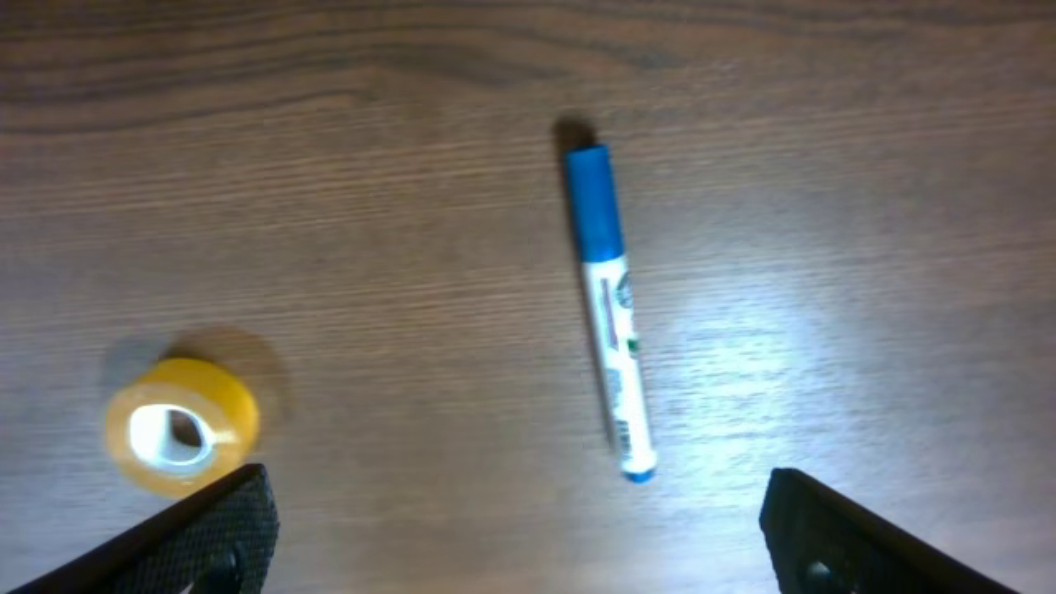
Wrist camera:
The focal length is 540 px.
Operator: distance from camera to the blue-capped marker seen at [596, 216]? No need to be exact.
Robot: ~18 cm
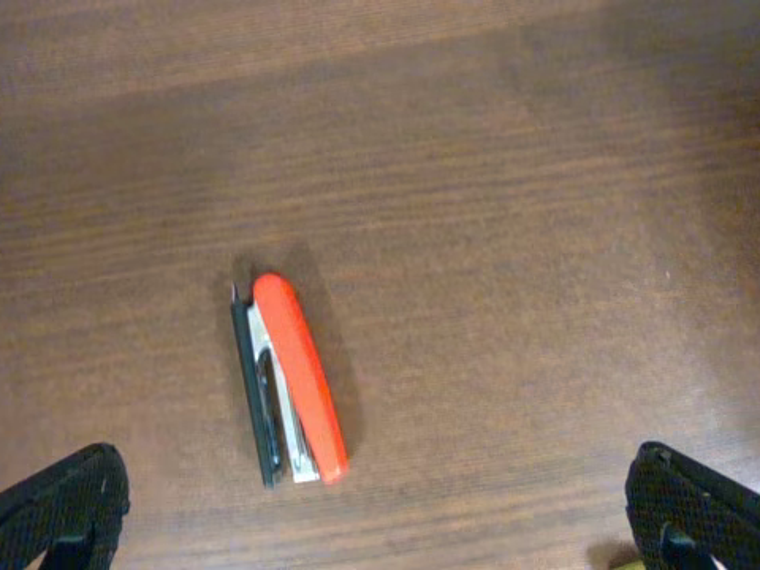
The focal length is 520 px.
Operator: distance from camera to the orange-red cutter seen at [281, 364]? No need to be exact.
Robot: ~25 cm
